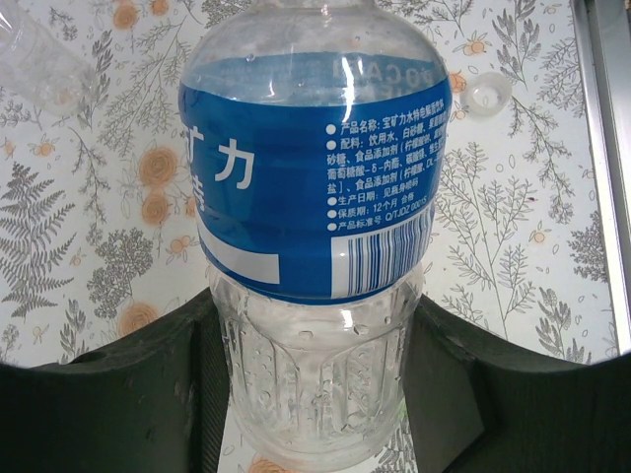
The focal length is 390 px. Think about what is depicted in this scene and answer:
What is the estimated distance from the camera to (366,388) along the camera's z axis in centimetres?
11.4

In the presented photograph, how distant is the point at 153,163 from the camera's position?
0.366 metres

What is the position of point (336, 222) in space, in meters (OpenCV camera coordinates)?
(0.005, -0.003, 0.077)

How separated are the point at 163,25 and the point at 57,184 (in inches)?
7.62

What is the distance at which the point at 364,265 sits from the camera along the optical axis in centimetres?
8.3

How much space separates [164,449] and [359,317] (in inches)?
2.06

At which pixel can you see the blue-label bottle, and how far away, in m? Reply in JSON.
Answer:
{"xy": [315, 177], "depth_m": 0.072}

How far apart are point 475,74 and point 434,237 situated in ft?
0.481

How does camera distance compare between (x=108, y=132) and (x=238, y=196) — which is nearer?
(x=238, y=196)

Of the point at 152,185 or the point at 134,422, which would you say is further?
the point at 152,185

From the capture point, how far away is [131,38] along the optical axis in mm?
395

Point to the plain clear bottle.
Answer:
[35,54]

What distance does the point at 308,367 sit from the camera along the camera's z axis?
104mm

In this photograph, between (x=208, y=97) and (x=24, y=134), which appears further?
(x=24, y=134)

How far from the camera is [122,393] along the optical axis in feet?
0.206

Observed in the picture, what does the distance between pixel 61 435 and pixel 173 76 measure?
38.8 cm

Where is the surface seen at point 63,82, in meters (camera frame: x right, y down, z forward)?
(-0.248, -0.155, 0.381)

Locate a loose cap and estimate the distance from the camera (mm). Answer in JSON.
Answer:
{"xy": [488, 94], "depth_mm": 322}

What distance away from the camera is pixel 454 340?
0.279 ft

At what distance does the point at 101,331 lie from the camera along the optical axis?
1.134 feet
